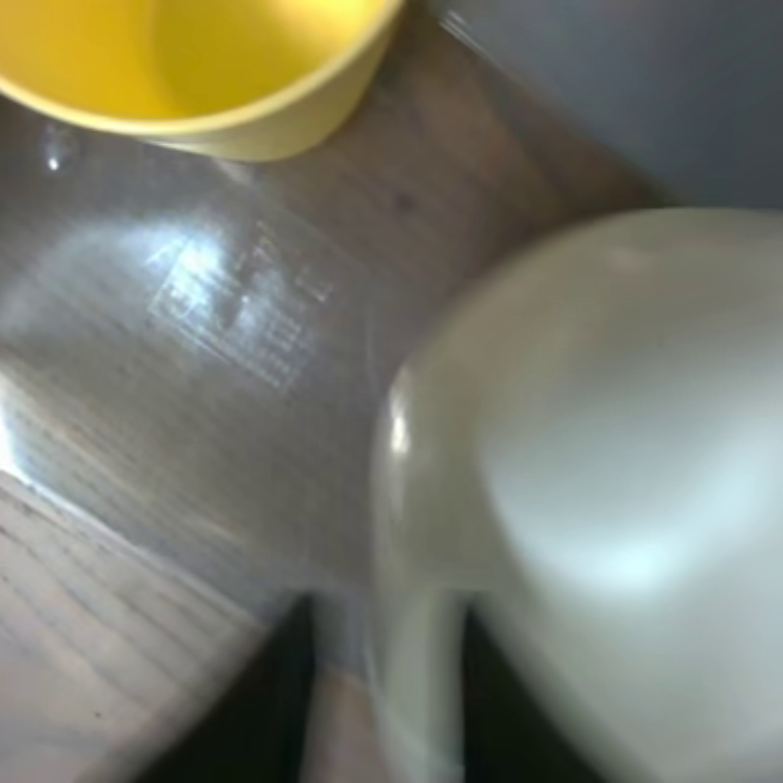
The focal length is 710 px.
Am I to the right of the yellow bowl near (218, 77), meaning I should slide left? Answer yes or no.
yes
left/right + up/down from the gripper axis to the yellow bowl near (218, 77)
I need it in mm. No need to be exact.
39 left and 69 up
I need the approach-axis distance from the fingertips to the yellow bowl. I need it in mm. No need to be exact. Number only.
113
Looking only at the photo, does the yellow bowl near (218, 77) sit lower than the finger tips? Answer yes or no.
no
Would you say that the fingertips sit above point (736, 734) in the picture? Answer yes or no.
yes
